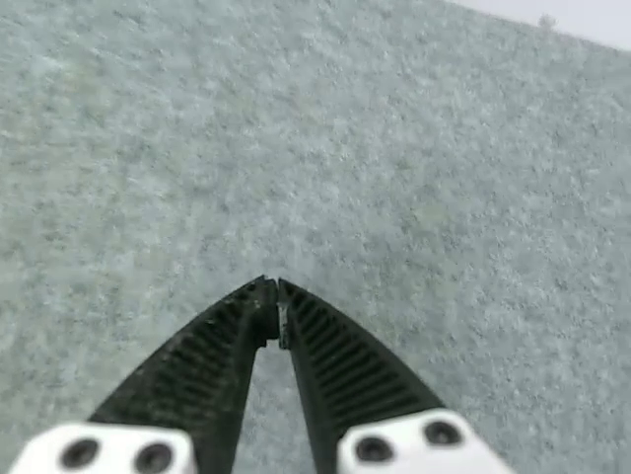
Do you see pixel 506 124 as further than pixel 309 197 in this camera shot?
Yes

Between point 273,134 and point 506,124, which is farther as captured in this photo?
point 506,124

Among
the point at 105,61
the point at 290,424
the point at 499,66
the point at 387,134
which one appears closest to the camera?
the point at 290,424

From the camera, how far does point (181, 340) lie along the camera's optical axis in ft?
0.34

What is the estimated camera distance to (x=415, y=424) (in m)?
0.08

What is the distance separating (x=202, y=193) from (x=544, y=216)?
0.19 metres

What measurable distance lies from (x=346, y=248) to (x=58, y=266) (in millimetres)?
120

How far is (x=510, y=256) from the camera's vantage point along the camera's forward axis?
0.775 ft

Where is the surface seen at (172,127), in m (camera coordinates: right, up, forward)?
(-0.063, 0.047, 0.206)

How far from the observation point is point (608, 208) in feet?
0.88

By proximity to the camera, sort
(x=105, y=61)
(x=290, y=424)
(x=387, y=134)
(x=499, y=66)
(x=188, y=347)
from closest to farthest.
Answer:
1. (x=188, y=347)
2. (x=290, y=424)
3. (x=105, y=61)
4. (x=387, y=134)
5. (x=499, y=66)

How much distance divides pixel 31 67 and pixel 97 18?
0.04 meters

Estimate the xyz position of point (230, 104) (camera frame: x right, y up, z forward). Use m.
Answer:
(-0.039, 0.061, 0.219)

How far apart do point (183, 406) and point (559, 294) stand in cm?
21.7

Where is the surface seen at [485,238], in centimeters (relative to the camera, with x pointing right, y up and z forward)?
(9.2, -0.5, 23.6)

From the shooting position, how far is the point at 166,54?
219mm

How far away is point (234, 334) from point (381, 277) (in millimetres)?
114

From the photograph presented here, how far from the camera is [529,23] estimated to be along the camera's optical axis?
30.9cm

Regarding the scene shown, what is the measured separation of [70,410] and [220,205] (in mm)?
96

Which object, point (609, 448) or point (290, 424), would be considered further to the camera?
point (609, 448)

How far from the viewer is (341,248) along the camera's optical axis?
209 mm

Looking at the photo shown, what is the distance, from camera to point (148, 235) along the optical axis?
0.19 metres

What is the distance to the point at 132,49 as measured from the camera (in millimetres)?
215
